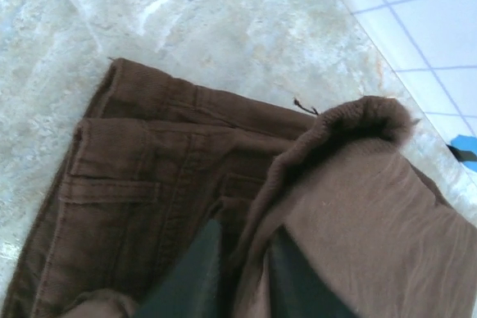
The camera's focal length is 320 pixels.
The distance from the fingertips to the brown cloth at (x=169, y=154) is 11 cm.
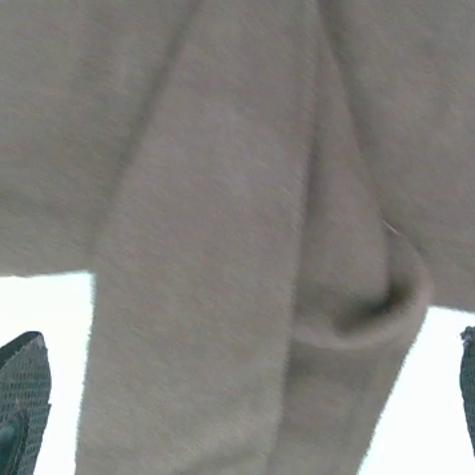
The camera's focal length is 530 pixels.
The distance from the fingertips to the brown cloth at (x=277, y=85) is 12 cm.
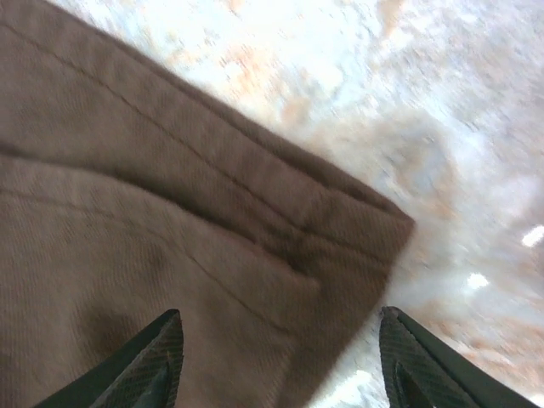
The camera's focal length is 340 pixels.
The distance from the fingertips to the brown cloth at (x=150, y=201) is 6 cm.
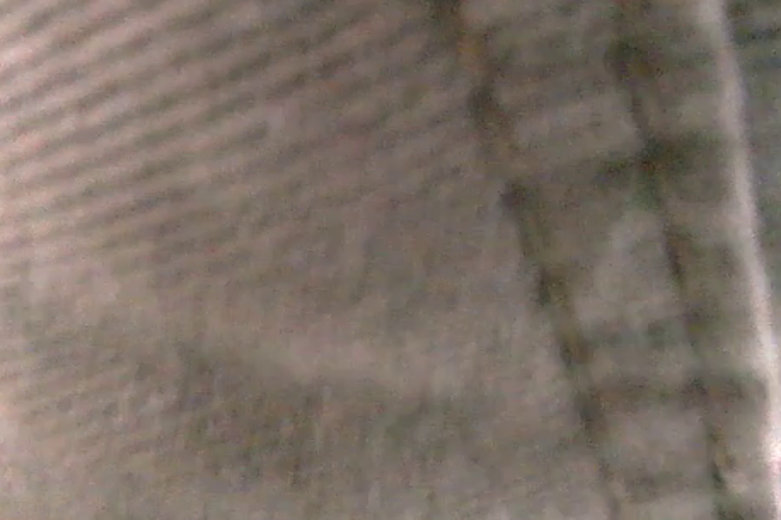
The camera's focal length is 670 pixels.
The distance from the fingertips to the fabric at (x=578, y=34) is 6 cm.
